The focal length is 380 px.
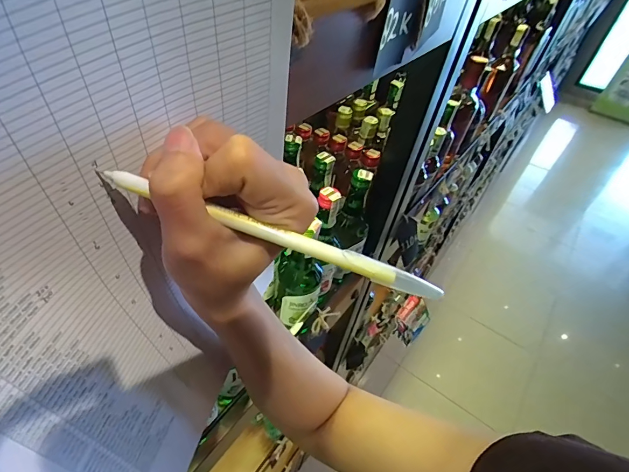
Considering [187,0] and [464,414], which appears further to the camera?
[464,414]

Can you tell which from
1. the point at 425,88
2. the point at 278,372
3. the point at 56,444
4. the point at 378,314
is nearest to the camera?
the point at 56,444

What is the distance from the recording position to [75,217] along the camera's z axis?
0.141 metres

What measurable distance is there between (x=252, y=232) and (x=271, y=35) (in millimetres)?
92

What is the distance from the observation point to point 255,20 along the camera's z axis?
160 millimetres

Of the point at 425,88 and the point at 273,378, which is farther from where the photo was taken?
the point at 425,88

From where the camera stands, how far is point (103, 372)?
0.175 meters

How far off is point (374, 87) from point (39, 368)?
2.835 feet

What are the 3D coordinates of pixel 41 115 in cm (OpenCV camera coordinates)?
(-8.7, -3.8, 11.2)

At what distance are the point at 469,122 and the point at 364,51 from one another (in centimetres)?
74.4

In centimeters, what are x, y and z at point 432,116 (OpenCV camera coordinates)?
(15.6, -16.1, 52.7)

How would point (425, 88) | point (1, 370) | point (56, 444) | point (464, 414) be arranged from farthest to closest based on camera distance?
point (464, 414) > point (425, 88) > point (56, 444) > point (1, 370)

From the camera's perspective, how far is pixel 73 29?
10.7 cm

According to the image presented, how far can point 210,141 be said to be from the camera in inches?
5.65

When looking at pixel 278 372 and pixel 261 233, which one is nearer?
pixel 261 233

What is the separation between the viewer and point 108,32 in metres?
0.117

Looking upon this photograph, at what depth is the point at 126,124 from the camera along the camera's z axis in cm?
14.0

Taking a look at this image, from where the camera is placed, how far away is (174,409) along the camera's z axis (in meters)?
0.227

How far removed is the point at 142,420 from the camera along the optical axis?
7.90 inches

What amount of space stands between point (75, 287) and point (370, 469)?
0.248 m

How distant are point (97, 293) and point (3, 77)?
0.330 feet

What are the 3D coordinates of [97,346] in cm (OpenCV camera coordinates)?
(-10.3, 5.2, 17.0)

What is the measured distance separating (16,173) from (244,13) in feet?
0.348
